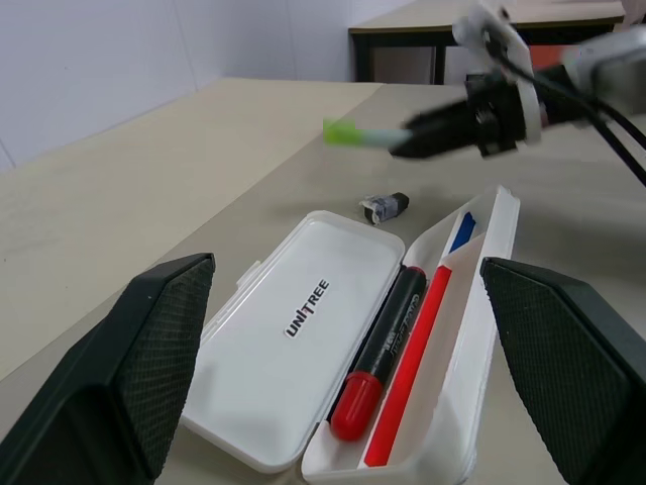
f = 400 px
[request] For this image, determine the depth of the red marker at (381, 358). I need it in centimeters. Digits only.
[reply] 21.2
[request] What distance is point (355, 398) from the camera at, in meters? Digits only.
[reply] 0.196
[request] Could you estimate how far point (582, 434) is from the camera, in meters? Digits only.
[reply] 0.065
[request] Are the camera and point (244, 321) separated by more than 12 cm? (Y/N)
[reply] Y
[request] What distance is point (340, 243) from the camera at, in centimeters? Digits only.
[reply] 32.9
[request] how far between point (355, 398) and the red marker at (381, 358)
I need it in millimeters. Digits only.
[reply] 27
